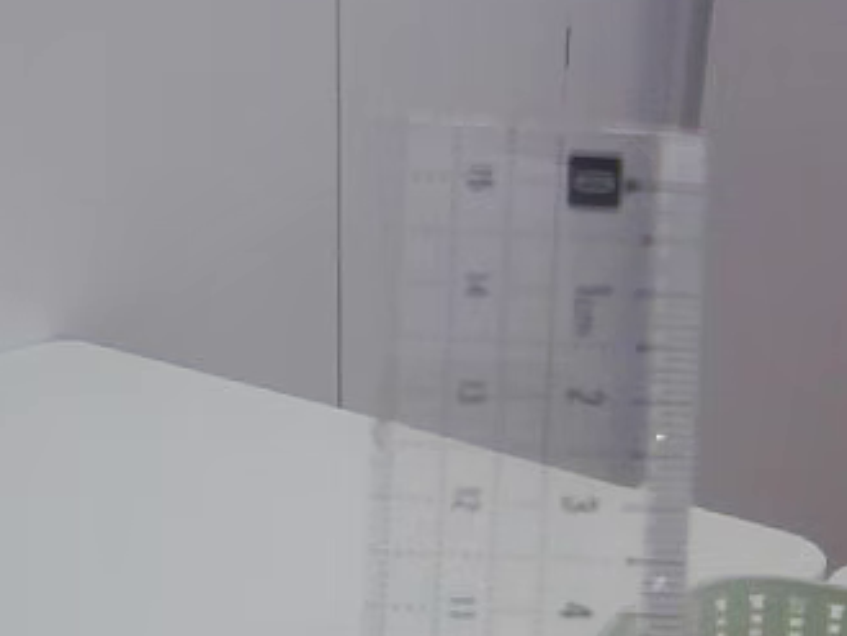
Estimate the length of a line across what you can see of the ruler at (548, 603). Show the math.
True size ≈ 2.9 cm
Endpoints: (369, 596), (683, 609)
Apparent size = sqrt((683 - 369)^2 + (609 - 596)^2) = 314 px
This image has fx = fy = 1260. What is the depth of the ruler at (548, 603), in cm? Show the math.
Distance = focal length * true size / apparent size = 1260 * 2.9 / 314 = 11.6 cm
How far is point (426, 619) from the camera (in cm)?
11.6
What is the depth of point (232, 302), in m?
1.076
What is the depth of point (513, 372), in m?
0.115
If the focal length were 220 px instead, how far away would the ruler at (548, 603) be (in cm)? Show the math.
Distance = focal length * true size / apparent size = 220 * 2.9 / 314 = 2.0 cm
